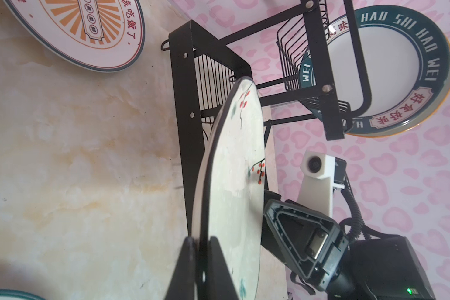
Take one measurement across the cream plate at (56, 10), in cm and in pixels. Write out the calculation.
Real size ≈ 17.2 cm
Edges: (11, 10), (141, 10)
Size in the image = 141 - 11 = 130 px
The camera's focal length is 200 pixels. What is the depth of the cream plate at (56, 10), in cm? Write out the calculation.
Depth = focal length × real size / size in the image = 200 × 17.2 / 130 = 26.5 cm
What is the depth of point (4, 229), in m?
0.176
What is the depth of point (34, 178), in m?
0.199
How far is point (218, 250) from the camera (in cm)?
8.2
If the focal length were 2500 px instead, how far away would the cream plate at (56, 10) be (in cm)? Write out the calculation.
Depth = focal length × real size / size in the image = 2500 × 17.2 / 130 = 330.8 cm
